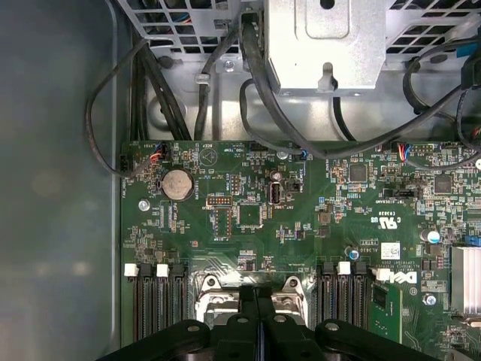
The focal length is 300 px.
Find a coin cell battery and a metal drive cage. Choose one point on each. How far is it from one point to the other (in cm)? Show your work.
Coin cell battery: pixel (178, 183), depth ~ 19.8 cm
Metal drive cage: pixel (331, 45), depth ~ 12.2 cm
Gap across the image ~ 9.6 cm
Depth gap = 19.8 - 12.2 = 7.6 cm
Total distance = sqrt(gap across the image**2 + depth gap**2) = sqrt(9.6**2 + 7.6**2) = 12.2 cm
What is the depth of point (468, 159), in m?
0.200
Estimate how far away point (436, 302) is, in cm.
20.1
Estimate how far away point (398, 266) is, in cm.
20.2
